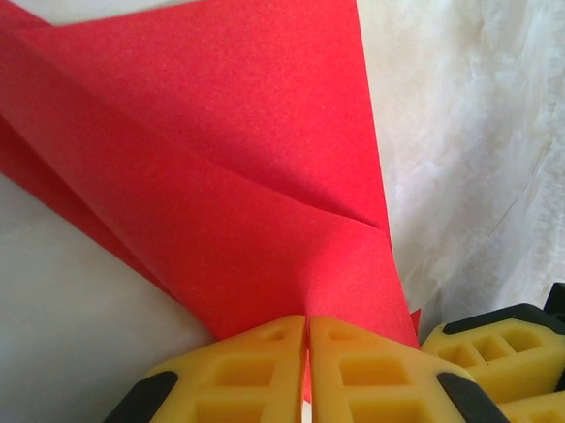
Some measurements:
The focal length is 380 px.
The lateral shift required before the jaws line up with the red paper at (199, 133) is 0.8 inches left.
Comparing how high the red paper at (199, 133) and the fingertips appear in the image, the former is higher.
